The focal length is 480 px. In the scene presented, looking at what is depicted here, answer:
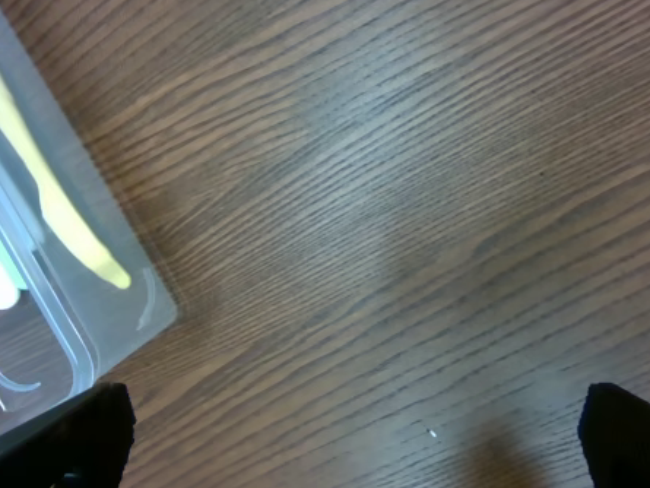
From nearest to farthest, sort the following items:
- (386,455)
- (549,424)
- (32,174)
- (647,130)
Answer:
1. (647,130)
2. (549,424)
3. (386,455)
4. (32,174)

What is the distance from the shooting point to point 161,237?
29.9cm

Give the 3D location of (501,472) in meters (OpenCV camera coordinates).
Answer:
(0.103, 0.132, 0.270)

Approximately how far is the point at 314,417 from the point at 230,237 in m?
0.121

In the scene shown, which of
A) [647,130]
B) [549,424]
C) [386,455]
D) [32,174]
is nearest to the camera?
[647,130]

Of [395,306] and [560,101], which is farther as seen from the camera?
[395,306]

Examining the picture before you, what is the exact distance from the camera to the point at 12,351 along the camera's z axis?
0.337 m

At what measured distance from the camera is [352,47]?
256 millimetres

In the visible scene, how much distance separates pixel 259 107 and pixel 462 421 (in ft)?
0.707

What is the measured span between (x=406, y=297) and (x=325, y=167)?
0.087m

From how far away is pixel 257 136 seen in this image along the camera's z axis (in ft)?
0.904

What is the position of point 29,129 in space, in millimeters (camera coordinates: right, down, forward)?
(-182, -71, 299)

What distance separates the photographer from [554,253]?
0.247 m

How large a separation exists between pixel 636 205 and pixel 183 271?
258mm

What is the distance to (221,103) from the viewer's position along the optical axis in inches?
10.94

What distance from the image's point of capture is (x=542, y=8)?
0.759 ft

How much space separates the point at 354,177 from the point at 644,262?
16.0 centimetres

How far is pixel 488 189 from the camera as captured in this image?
25.0cm

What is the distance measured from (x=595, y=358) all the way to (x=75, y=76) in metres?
0.346

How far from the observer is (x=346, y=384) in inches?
11.20

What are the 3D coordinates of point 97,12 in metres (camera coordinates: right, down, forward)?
(-0.137, -0.139, 0.288)

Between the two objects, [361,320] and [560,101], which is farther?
[361,320]

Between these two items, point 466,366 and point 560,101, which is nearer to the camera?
point 560,101
